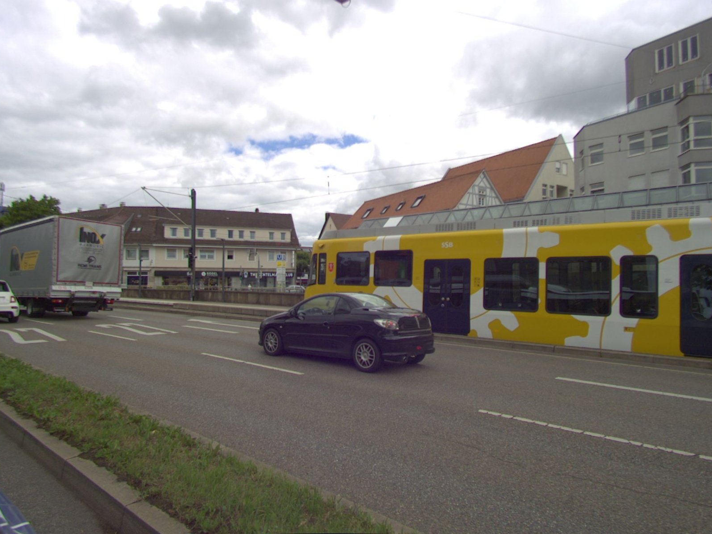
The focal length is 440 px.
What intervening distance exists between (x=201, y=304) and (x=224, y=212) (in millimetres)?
41708

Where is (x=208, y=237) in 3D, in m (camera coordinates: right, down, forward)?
(-20.81, -4.01, 61.80)

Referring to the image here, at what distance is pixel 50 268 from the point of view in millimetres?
15583

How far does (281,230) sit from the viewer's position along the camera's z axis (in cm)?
6562

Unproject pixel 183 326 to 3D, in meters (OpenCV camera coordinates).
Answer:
(-6.17, 2.06, 15.62)

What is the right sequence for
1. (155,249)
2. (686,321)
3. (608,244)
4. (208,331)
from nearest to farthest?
(686,321) < (608,244) < (208,331) < (155,249)

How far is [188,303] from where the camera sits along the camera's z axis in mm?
29382

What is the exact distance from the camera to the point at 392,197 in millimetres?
50360

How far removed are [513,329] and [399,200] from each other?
37296mm

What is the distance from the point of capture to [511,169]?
169ft

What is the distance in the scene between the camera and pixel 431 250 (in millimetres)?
14091

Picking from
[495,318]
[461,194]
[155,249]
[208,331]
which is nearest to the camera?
[495,318]

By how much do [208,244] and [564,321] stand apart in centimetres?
5584

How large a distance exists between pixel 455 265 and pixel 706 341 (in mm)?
6058

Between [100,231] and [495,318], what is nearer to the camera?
[495,318]

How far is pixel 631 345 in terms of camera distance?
35.9 feet

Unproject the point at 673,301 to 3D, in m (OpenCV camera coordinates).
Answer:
(7.23, 0.76, 10.47)

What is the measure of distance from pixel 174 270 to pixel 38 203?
1731 cm

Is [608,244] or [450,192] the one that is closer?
[608,244]

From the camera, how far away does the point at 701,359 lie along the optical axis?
9.70 m

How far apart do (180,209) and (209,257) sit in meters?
9.59

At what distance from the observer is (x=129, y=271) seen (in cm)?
1689
